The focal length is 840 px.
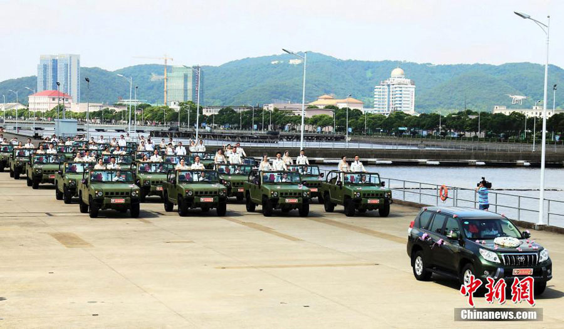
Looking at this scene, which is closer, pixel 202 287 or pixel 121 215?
pixel 202 287

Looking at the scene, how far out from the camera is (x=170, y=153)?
45.5 metres

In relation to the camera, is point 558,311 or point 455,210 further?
point 455,210

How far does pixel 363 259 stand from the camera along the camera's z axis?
2005cm

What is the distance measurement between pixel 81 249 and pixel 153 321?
28.8ft

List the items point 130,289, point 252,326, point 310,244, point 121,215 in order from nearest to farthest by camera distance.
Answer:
point 252,326 < point 130,289 < point 310,244 < point 121,215

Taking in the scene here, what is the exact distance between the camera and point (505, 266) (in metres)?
14.9

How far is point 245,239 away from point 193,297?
8816 mm

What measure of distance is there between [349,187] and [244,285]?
605 inches

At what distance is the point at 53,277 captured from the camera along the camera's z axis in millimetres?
16516

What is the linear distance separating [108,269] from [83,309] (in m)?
4.21

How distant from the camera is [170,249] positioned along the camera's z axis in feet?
69.6

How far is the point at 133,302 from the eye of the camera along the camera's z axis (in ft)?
46.7

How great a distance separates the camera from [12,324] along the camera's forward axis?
12.4 m

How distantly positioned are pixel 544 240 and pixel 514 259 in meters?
11.0

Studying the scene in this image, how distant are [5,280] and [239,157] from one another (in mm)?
22994

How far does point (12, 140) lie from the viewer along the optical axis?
2297 inches

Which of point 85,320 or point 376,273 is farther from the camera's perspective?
point 376,273

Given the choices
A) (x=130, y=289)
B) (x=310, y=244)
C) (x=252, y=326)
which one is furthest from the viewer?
(x=310, y=244)

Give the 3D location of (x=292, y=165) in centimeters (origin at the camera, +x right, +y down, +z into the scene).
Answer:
(45, 3, 3647)

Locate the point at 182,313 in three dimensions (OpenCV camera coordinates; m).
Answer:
(-1.60, 2.38, 13.35)

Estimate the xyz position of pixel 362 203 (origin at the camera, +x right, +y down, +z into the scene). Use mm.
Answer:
(2953, 1425, 30641)

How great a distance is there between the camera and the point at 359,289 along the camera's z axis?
15875 mm
